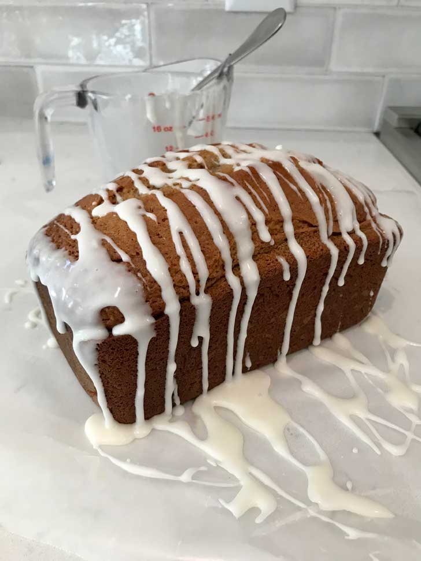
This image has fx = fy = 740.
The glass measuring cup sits 59.7 centimeters from the camera.
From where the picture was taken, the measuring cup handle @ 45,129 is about 60.3 centimeters away.
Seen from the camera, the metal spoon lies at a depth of 62.1 centimeters.
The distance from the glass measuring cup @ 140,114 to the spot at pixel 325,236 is 20.9 centimeters.
